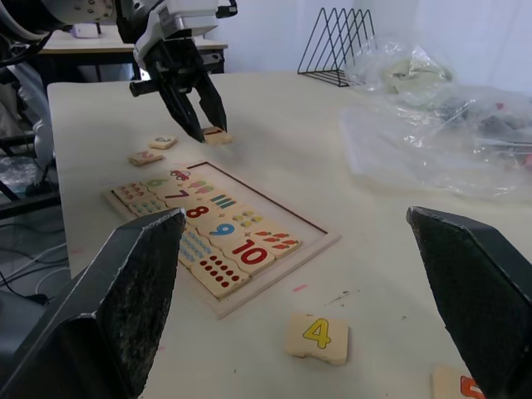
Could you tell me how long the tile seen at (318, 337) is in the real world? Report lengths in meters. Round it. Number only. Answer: 0.03
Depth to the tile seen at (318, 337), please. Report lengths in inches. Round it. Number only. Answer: 7
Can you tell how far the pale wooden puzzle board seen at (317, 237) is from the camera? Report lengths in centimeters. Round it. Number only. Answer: 27
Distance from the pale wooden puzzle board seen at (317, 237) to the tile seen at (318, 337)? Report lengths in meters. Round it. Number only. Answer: 0.10
